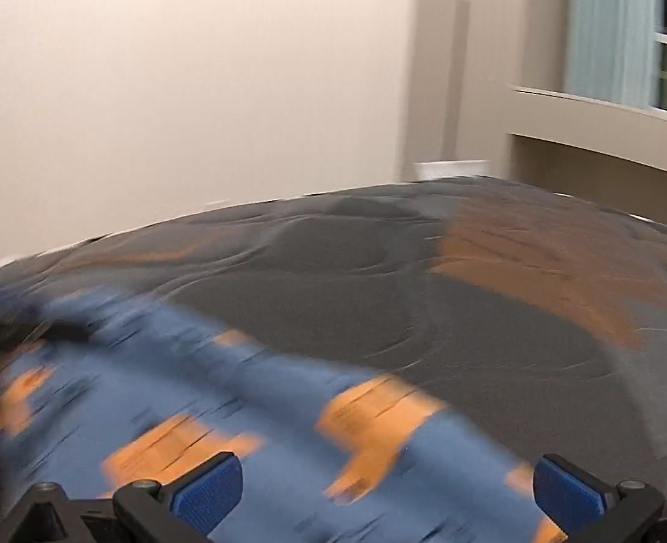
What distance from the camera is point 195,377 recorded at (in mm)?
257

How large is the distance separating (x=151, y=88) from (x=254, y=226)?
3.422ft

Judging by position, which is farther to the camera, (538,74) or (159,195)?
(538,74)

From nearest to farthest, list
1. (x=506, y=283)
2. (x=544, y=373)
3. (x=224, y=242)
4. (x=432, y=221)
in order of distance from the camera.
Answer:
(x=544, y=373) < (x=506, y=283) < (x=224, y=242) < (x=432, y=221)

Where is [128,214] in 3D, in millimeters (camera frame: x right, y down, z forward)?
(-703, -212, 1449)

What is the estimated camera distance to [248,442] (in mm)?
213

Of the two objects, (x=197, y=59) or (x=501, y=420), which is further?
(x=197, y=59)

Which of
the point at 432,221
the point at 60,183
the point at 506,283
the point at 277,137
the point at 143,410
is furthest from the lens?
the point at 277,137

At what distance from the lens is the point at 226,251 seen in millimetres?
546

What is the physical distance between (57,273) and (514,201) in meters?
0.899

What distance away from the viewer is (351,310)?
0.399 metres

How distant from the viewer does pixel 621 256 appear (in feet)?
2.102

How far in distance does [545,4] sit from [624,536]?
2.256m

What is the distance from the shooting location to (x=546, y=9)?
5.546 feet

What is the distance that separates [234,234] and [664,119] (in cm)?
154.4

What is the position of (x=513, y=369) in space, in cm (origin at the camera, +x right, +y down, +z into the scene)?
(13.5, 7.1, 31.7)

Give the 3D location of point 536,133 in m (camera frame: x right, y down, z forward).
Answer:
(0.789, -0.581, 1.644)

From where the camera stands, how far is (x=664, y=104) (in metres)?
1.705

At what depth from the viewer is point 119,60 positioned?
4.157ft

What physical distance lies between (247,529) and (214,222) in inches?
21.51

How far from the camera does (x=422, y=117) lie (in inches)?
79.17

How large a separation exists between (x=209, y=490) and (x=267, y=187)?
67.86 inches

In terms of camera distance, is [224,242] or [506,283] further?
[224,242]
